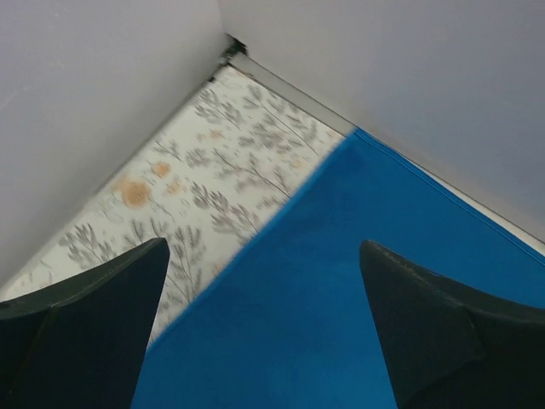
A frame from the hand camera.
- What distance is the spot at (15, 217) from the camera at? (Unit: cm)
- 33.6 centimeters
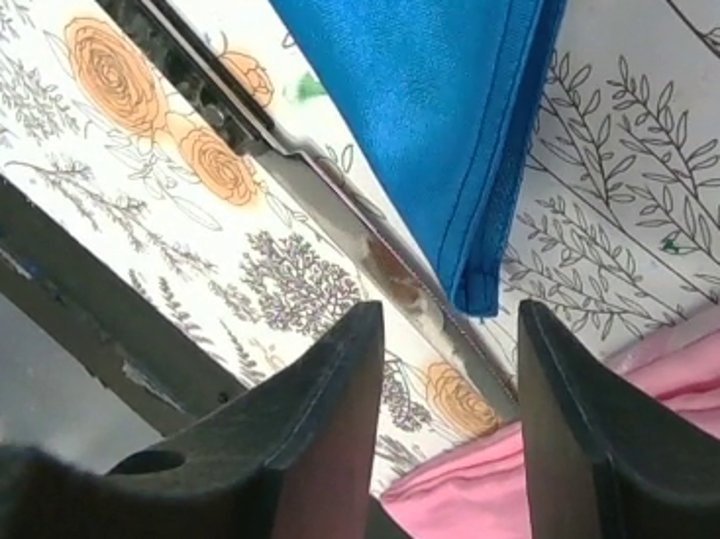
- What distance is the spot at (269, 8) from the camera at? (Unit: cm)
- 17.7 centimeters
